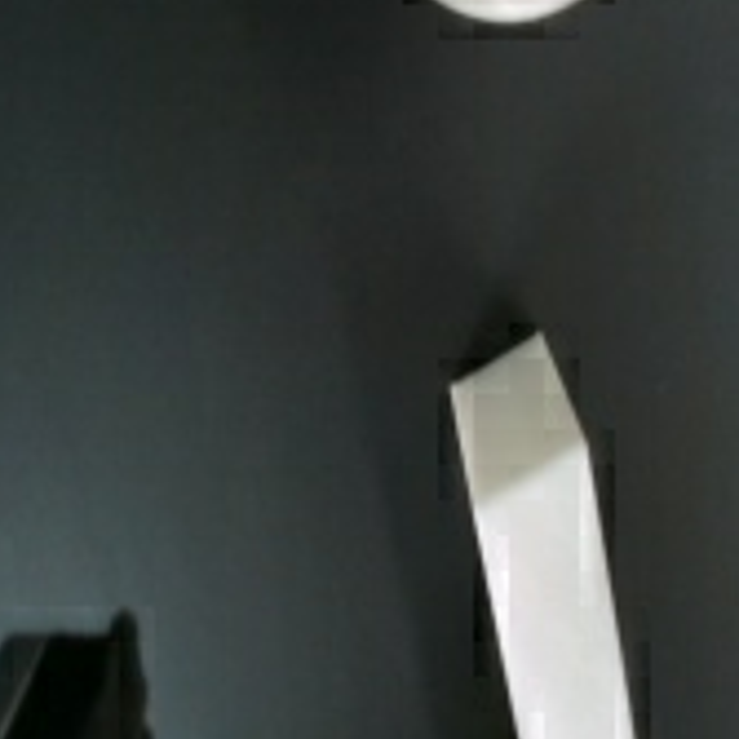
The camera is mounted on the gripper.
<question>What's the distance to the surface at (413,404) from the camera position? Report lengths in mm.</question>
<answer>Approx. 148 mm.</answer>
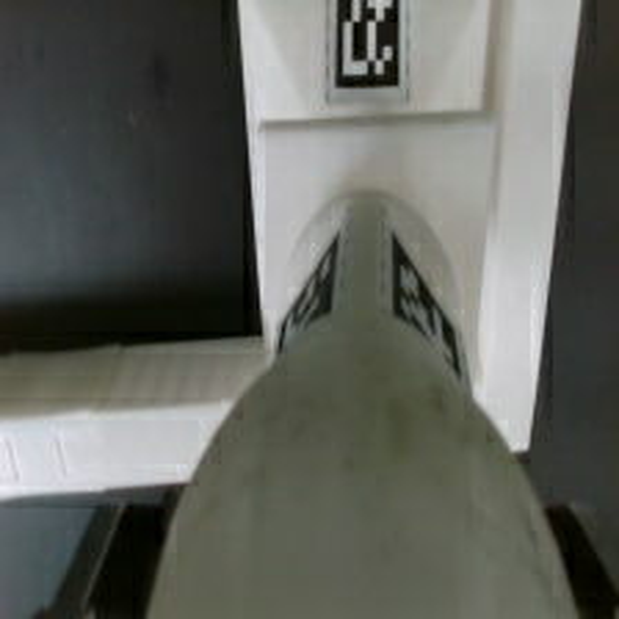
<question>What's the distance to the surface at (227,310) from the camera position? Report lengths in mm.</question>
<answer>Approx. 190 mm.</answer>
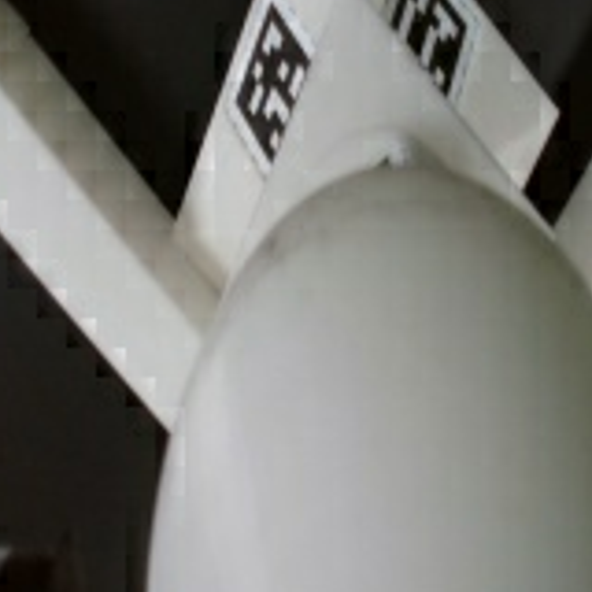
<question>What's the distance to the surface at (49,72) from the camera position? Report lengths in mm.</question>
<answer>Approx. 175 mm.</answer>
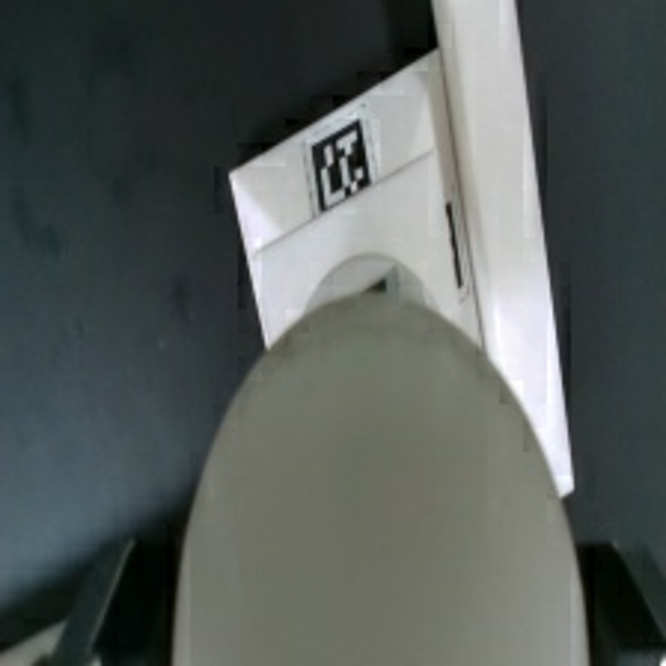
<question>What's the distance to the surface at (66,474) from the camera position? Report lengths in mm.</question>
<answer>Approx. 213 mm.</answer>
